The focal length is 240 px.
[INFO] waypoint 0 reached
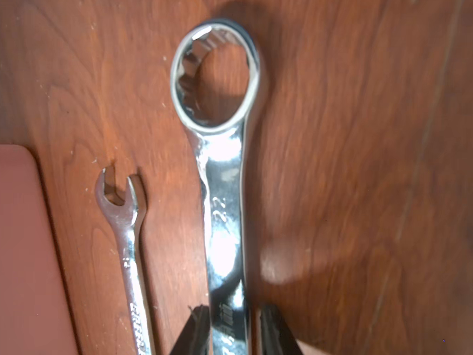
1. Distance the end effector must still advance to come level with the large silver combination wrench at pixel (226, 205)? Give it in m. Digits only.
0.007
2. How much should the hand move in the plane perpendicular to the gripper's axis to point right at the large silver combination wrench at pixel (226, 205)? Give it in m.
left 0.005, then up 0.046
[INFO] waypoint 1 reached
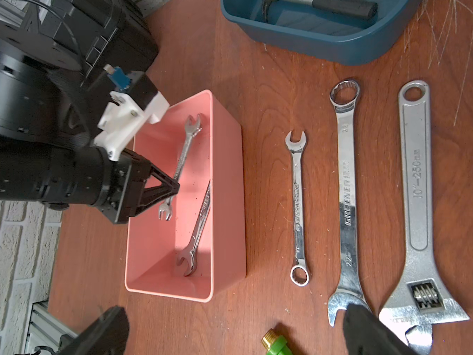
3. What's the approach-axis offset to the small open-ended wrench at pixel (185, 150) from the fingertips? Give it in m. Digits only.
0.287
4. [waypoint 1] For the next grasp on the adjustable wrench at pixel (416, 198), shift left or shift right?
right
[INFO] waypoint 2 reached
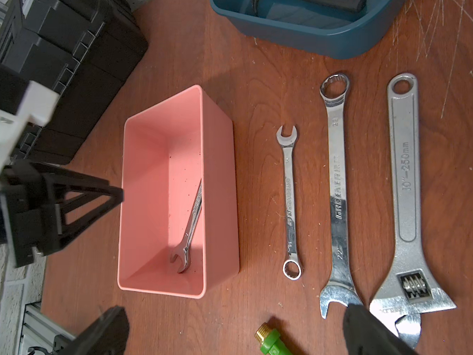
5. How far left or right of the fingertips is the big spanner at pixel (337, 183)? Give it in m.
right 0.107
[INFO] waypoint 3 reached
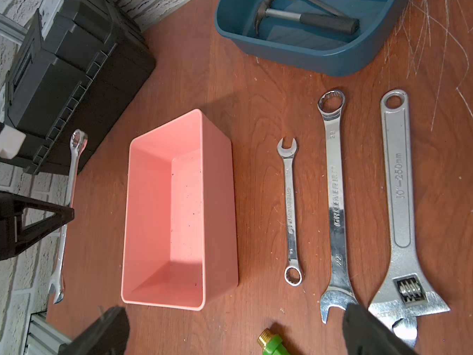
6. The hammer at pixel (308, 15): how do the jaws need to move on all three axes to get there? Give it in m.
right 0.093, then up 0.141, then forward 0.331
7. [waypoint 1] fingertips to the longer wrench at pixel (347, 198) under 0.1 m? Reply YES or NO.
NO
